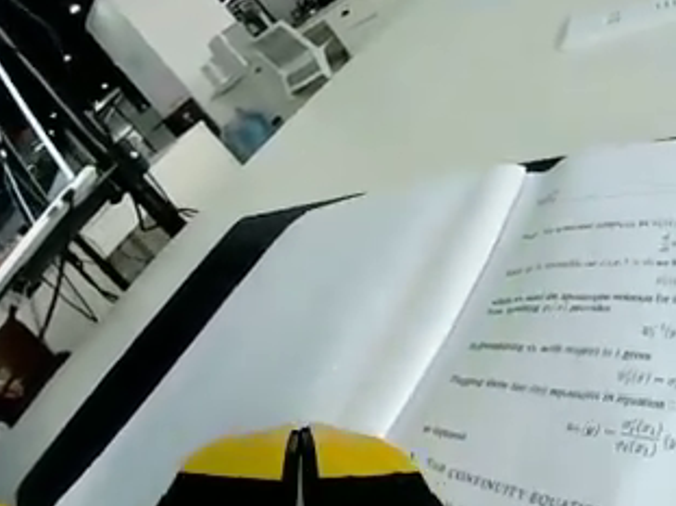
Could you check which is nearer to the camera, pixel [444, 220] or pixel [227, 272]? Reply in plain English.
Pretty sure it's pixel [444, 220].
How far does pixel [557, 383] lie from the point of view of this shot? Reply in plain English.
Approximately 3.7 inches.
Does pixel [229, 98] appear deeper in the image than pixel [351, 344]?
yep
